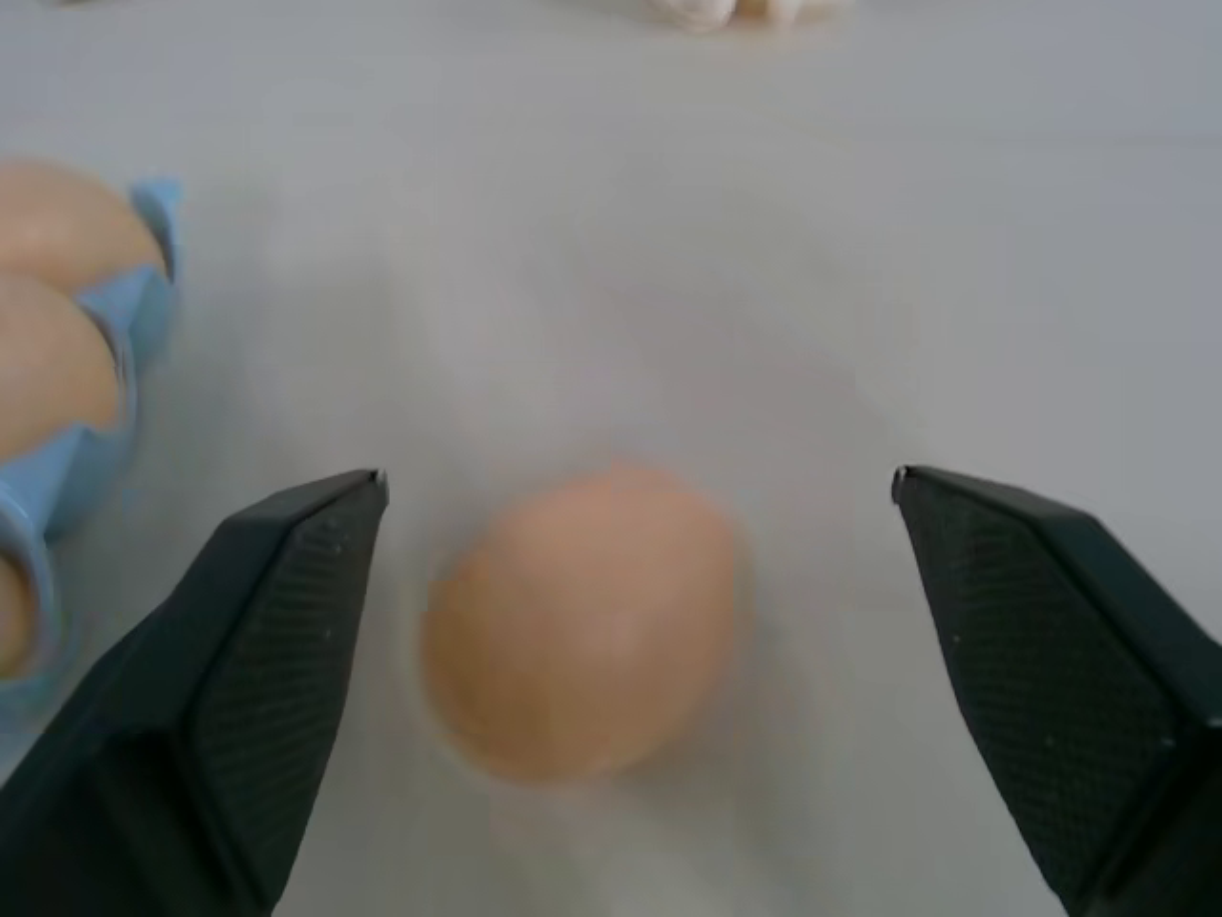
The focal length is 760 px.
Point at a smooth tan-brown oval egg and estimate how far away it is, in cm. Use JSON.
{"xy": [579, 635], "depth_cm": 9.5}
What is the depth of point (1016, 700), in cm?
7.3
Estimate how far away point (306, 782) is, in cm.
7.4
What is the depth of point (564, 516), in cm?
10.8
